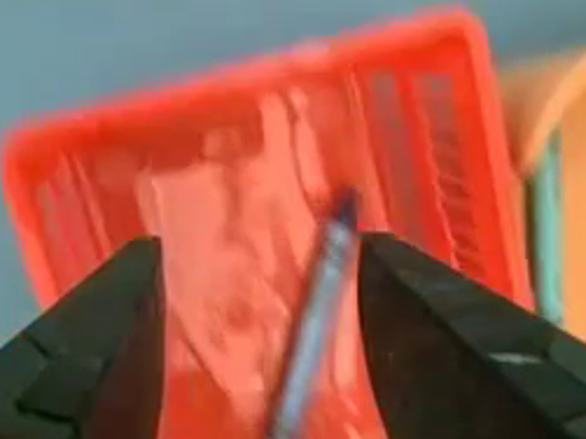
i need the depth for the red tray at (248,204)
0.229 metres
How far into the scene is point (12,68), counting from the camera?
0.202 metres
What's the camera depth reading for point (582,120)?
0.253 metres
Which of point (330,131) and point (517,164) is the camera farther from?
Point (330,131)
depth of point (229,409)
0.243 metres
